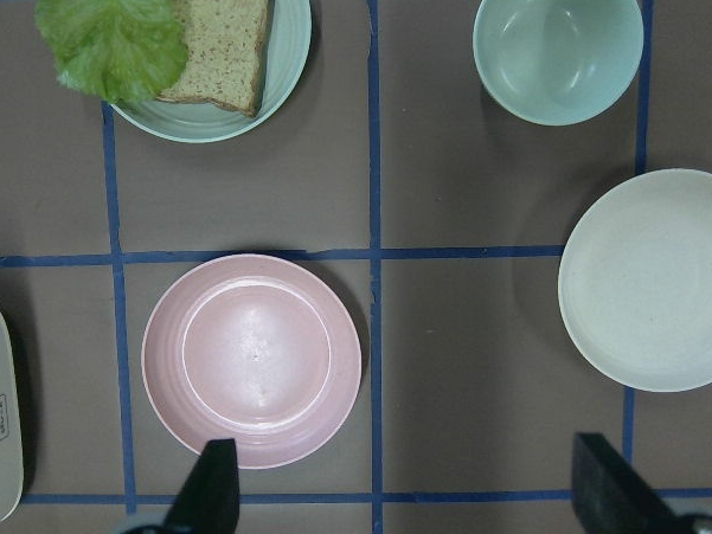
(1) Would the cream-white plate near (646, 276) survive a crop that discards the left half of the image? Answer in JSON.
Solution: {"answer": "yes"}
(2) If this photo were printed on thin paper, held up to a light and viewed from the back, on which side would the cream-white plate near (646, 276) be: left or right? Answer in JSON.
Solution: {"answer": "left"}
